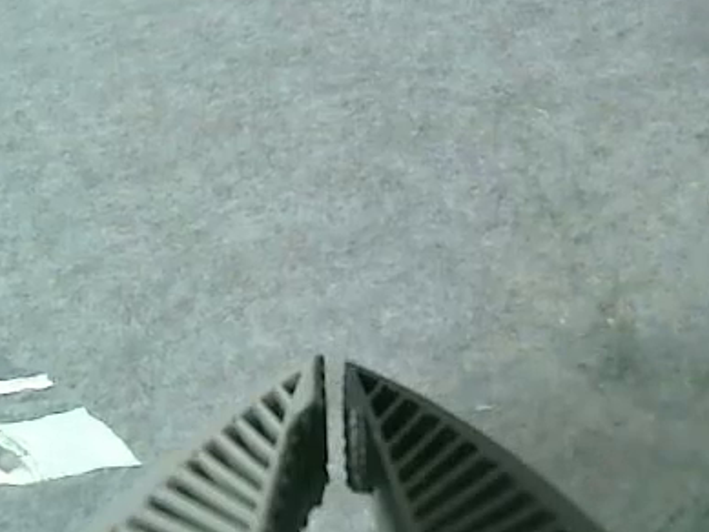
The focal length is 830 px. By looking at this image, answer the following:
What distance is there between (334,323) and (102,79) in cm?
10.9

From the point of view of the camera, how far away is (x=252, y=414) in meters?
0.117

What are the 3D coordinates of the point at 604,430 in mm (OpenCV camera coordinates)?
(57, 38, 189)

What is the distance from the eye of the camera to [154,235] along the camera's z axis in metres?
0.217

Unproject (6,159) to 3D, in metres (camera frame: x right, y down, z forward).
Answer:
(-0.103, -0.032, 0.249)

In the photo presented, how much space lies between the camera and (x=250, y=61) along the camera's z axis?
0.234 metres

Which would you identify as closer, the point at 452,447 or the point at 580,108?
the point at 452,447

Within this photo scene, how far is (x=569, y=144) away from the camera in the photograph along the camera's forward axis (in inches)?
8.67

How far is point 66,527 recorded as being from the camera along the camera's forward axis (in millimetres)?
190

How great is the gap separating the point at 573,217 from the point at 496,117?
0.116ft

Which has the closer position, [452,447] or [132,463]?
[452,447]

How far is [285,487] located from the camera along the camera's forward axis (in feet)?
0.340

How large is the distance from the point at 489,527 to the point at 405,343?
107mm

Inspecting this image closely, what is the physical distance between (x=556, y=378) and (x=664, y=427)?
2.6 cm

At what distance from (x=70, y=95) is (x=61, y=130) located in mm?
12

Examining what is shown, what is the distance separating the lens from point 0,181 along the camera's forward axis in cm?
24.6

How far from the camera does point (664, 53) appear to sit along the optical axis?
23.2cm

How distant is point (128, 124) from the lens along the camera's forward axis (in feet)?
0.778

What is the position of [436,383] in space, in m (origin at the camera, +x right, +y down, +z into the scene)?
(0.019, 0.028, 0.195)

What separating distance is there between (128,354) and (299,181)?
0.061 m
